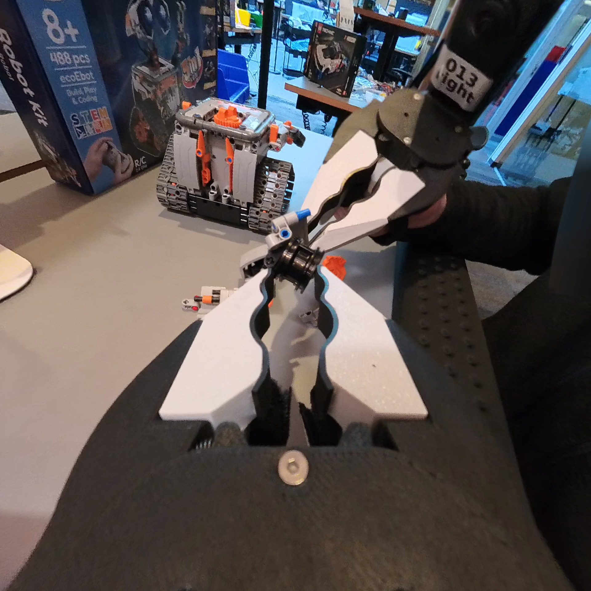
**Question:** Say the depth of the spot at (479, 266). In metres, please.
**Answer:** 1.78 m, roughly.

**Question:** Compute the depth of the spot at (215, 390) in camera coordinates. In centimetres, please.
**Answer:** The spot at (215, 390) sits about 7 cm away.

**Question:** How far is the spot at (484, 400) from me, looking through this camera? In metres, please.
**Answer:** Close to 0.21 m.

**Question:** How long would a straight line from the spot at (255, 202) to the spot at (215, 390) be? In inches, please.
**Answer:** My estimate is 11 in.

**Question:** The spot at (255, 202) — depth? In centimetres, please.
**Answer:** Maybe 30 cm.

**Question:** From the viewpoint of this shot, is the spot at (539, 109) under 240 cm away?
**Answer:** No

